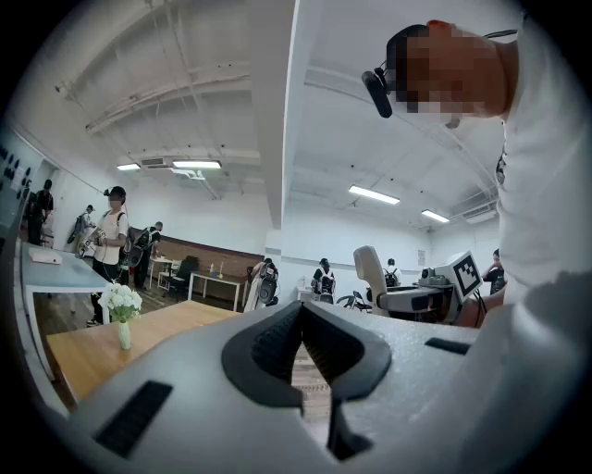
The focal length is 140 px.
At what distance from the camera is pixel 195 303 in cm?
106.4

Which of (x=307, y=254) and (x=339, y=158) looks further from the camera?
(x=307, y=254)

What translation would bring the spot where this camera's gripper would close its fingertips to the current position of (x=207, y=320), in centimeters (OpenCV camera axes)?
(-66.2, 56.7, 70.2)

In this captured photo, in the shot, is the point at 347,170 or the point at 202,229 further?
the point at 202,229

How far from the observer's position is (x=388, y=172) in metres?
2.647

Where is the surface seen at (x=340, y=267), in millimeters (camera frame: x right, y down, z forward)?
(1209, 921, 3853)

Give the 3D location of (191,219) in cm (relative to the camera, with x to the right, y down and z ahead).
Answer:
(-314.9, -44.1, 350.6)

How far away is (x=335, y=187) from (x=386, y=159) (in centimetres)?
142.4

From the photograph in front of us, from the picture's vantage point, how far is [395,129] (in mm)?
1680

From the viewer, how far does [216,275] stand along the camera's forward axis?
2.976 metres

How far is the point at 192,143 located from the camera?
2342mm

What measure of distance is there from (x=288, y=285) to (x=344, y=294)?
1639 millimetres

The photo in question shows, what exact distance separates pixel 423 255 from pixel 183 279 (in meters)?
7.768

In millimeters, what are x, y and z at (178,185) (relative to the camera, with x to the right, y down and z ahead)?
(-3912, -1604, 3585)

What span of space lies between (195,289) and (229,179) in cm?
314.2

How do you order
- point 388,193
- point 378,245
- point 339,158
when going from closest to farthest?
point 339,158 → point 388,193 → point 378,245

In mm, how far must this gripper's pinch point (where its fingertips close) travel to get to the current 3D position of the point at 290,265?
3652

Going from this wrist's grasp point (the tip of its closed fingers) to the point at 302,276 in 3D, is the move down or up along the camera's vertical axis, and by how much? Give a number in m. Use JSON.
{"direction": "down", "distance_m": 1.065}

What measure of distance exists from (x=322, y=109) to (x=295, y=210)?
8.515 ft

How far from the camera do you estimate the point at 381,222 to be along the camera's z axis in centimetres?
427.6

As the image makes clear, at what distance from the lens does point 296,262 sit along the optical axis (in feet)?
12.180

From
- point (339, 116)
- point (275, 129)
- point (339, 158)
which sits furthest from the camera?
point (339, 158)

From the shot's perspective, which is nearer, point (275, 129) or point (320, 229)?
point (275, 129)

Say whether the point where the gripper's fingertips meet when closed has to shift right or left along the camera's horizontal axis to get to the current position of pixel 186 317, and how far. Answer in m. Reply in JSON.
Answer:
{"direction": "left", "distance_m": 0.811}

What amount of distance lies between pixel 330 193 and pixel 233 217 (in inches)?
110.11

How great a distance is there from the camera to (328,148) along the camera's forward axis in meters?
2.389

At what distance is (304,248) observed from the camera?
379.1cm
